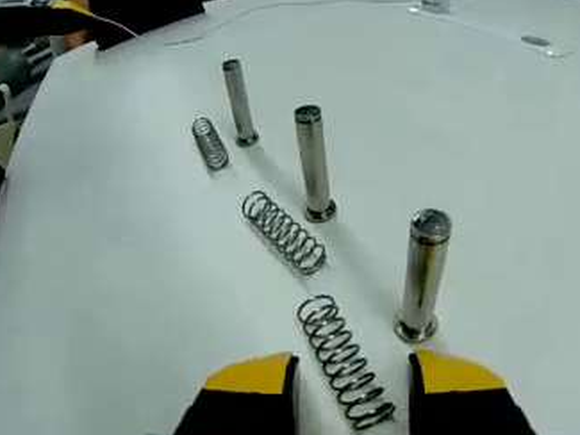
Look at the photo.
[request] what is distance of the spot at pixel <436, 134> to the camera
No need to be exact. Spell it out.
[reply] Twenty-three centimetres.
[request] what is distance of the spot at pixel <434, 246> to the camera
No need to be exact. Spell it out.
[reply] Ten centimetres.
[request] what is distance of the spot at pixel <550, 211> to the camera
No need to be exact. Spell it out.
[reply] Sixteen centimetres.
